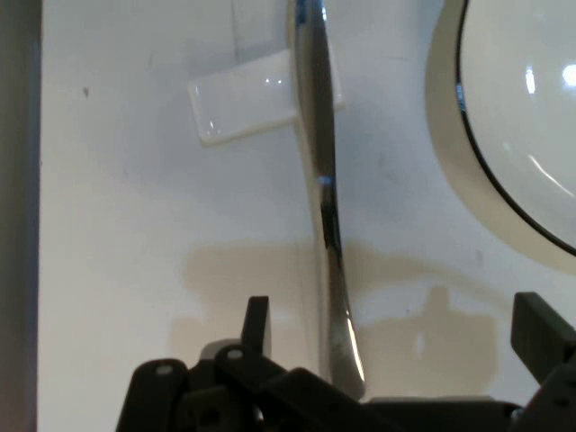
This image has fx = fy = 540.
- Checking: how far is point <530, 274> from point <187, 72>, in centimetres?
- Roughly 19cm
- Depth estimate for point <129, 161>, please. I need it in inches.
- Roughly 11in
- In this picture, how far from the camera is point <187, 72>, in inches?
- Roughly 11in
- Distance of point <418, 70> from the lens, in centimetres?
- Roughly 26cm
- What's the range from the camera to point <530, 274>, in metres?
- Roughly 0.26m
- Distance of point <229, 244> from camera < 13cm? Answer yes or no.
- No
